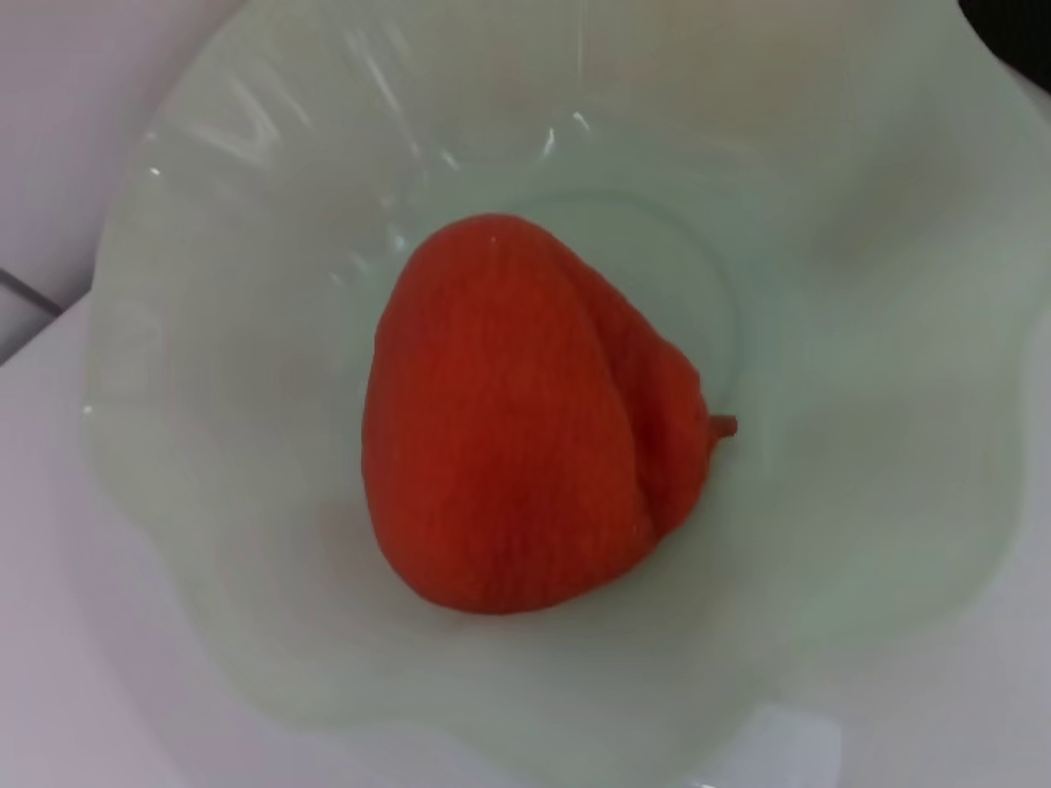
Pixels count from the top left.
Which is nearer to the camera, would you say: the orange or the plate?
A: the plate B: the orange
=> B
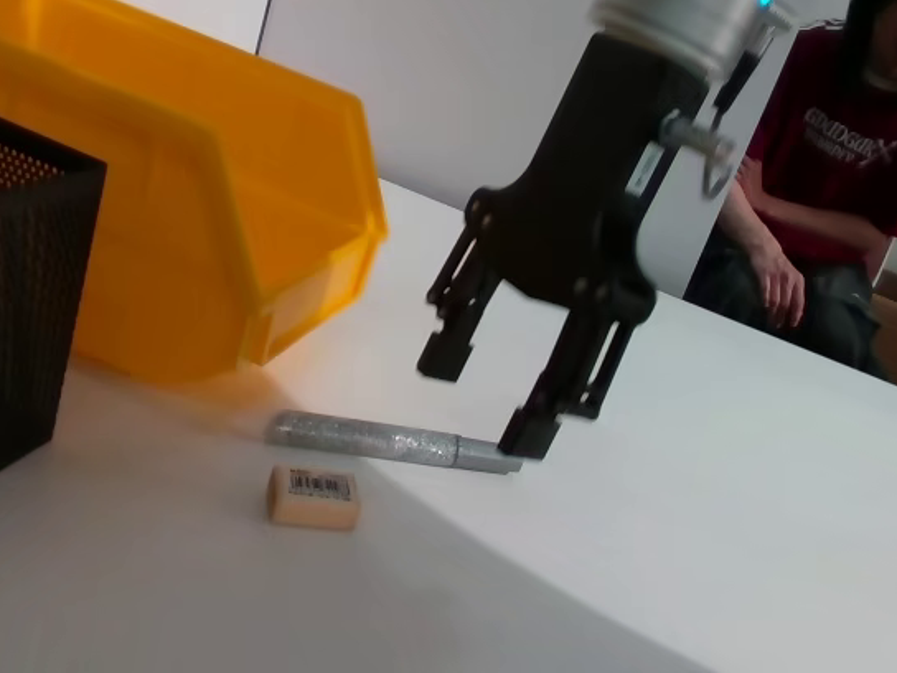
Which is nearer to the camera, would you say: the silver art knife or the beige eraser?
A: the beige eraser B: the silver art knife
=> A
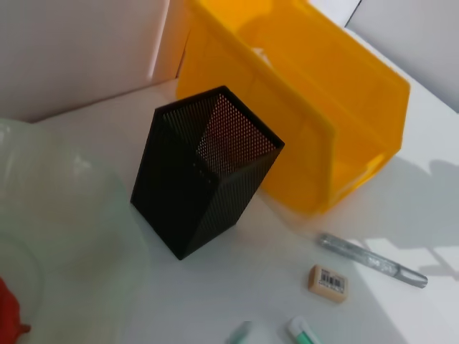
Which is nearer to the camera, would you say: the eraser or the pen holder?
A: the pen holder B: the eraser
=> A
